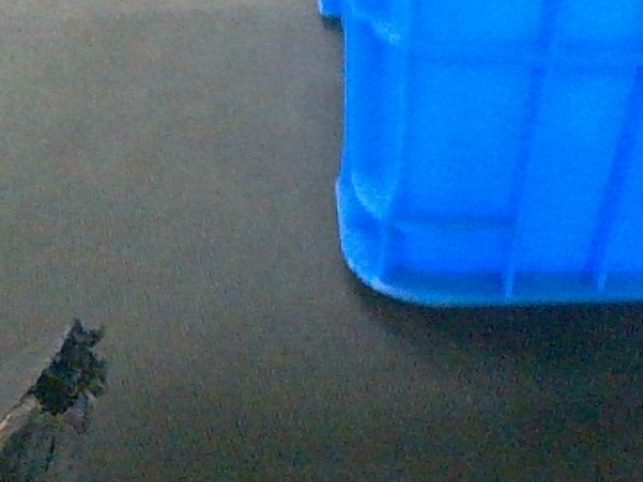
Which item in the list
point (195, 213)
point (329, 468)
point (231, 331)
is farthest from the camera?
point (195, 213)

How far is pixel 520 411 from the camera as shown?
0.207 m

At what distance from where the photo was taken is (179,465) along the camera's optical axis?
0.205 m

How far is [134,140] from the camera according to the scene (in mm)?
325

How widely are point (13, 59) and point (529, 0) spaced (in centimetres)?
32.9

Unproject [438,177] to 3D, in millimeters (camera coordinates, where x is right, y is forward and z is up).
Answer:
(34, 208, 18)

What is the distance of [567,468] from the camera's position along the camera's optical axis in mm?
198

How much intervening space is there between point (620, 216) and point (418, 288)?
64 millimetres

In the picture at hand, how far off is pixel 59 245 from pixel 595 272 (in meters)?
0.183

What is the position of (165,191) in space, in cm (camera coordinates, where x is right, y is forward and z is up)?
(-6.2, 29.1, 2.0)

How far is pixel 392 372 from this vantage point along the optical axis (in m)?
0.218

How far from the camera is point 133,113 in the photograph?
0.348 metres

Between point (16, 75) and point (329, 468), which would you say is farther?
point (16, 75)

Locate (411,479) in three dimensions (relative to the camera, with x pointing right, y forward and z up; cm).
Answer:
(2.5, 20.1, -6.4)

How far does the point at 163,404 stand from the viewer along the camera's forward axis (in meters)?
0.214

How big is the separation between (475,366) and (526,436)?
2.5 cm

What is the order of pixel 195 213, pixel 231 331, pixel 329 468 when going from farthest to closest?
pixel 195 213 > pixel 231 331 > pixel 329 468

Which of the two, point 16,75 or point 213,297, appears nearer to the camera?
point 213,297

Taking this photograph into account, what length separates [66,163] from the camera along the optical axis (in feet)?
1.014

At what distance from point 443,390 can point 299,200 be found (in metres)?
0.102

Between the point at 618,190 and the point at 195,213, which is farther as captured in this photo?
the point at 195,213

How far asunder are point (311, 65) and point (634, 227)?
22.9 centimetres

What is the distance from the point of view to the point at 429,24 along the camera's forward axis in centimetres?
17.8
